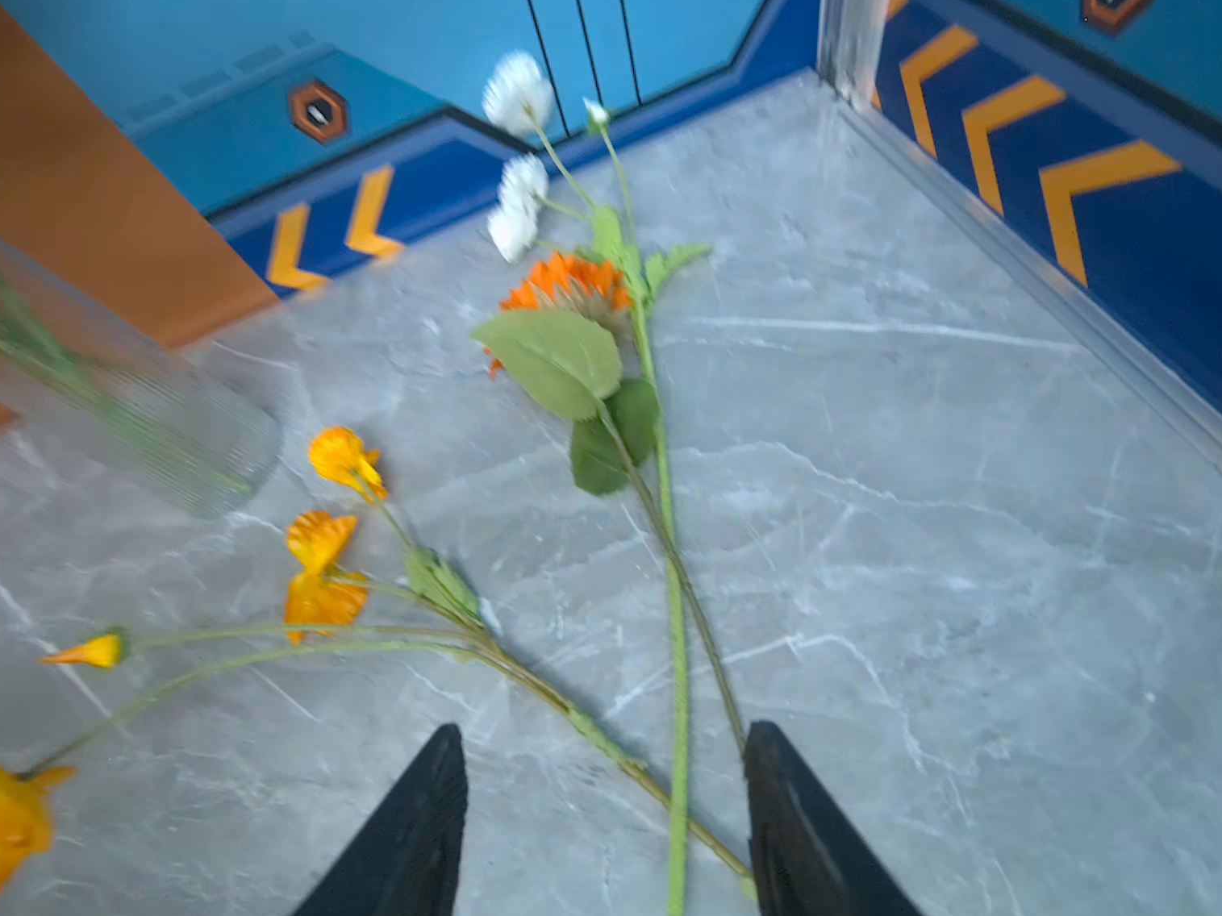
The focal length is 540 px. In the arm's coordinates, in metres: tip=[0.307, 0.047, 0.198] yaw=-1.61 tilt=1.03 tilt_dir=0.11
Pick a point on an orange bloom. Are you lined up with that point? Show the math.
Orange bloom: at (569, 286)
Spot straight below the gripper: (700, 772)
Error right in the picture ≈ -0.051 m
Error up in the picture ≈ 0.245 m
Picture right, in the arm's axes = (cos(yaw), sin(yaw)) = (cos(-1.61), sin(-1.61)) = (-0.039, -0.999)
Picture up, in the arm's axes = (-sin(yaw), cos(yaw)) = (0.999, -0.039)
Move = error right × picture right + error up × picture up = -0.051 × (-0.039, -0.999) + 0.245 × (0.999, -0.039) = (0.247, 0.041) m
Target = tip + move = (0.307, 0.047) + (0.247, 0.041) = (0.554, 0.088) m
Distance to move = √(0.247² + 0.041²) = 0.250 m
Lined up (within 0.02 m)? 0.250 ≥ 0.02, so no
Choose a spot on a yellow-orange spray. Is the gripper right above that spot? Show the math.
Yellow-orange spray: at (327, 558)
Spot straight below the gripper: (700, 772)
Error right in the picture ≈ -0.217 m
Error up in the picture ≈ 0.111 m
Picture right, in the arm's axes = (cos(yaw), sin(yaw)) = (cos(-1.61), sin(-1.61)) = (-0.039, -0.999)
Picture up, in the arm's axes = (-sin(yaw), cos(yaw)) = (0.999, -0.039)
Move = error right × picture right + error up × picture up = -0.217 × (-0.039, -0.999) + 0.111 × (0.999, -0.039) = (0.119, 0.212) m
Target = tip + move = (0.307, 0.047) + (0.119, 0.212) = (0.426, 0.259) m
Distance to move = √(0.119² + 0.212²) = 0.243 m
Lined up (within 0.02 m)? 0.243 ≥ 0.02, so no
